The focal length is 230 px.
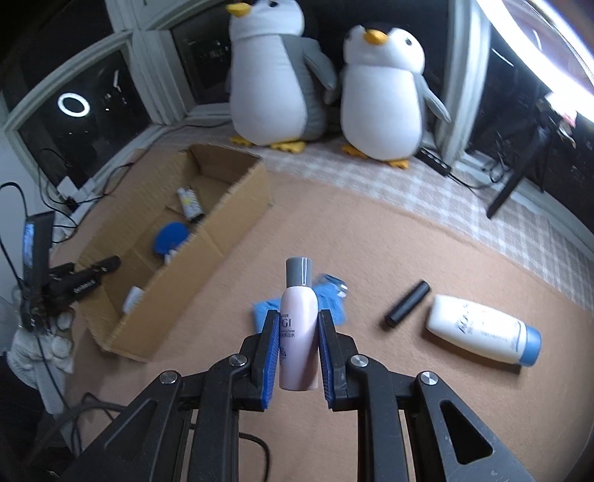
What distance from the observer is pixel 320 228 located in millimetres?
255

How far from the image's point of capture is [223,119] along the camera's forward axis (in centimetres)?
47.0

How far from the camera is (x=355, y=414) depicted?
6.03 inches

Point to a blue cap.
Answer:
[531, 346]

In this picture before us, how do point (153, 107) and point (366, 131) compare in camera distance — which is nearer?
point (366, 131)

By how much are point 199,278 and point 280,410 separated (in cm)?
15.0

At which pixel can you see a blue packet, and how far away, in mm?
(330, 300), 186 mm

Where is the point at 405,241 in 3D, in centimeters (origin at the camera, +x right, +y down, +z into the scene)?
(11.8, -1.8, 23.2)

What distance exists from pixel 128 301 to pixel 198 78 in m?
0.614

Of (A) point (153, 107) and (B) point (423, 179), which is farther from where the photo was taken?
(A) point (153, 107)

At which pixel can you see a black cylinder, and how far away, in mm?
(407,302), 184 mm

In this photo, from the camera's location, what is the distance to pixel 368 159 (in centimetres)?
31.5

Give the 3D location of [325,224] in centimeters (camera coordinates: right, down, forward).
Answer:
(3.1, -3.7, 25.6)

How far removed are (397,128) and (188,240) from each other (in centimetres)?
27.8

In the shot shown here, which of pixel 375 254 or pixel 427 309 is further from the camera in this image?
pixel 375 254

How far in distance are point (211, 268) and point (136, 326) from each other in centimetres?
10.1

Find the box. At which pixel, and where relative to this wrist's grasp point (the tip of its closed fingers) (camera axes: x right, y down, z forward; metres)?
[208,237], offset (-0.086, -0.055, 0.077)

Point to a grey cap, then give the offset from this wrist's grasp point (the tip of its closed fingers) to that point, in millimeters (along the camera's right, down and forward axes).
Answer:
(299, 272), offset (-1, -29, -13)

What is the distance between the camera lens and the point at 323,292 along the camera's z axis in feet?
0.628

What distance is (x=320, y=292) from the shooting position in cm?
19.2

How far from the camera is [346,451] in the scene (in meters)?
0.136

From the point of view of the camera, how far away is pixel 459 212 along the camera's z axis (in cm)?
24.5
